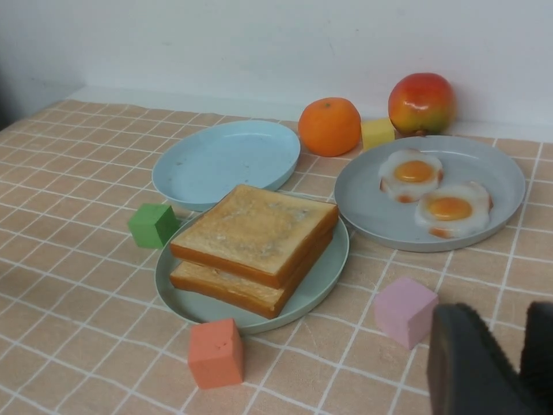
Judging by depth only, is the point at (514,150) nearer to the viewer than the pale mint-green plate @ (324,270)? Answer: no
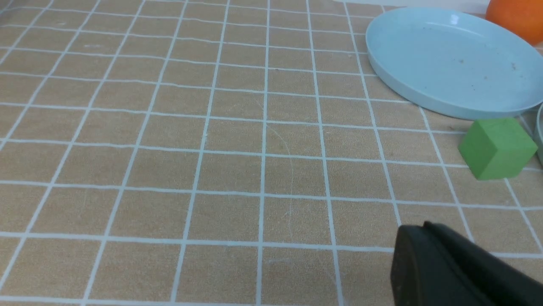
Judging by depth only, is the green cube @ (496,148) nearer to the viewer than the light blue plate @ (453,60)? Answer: yes
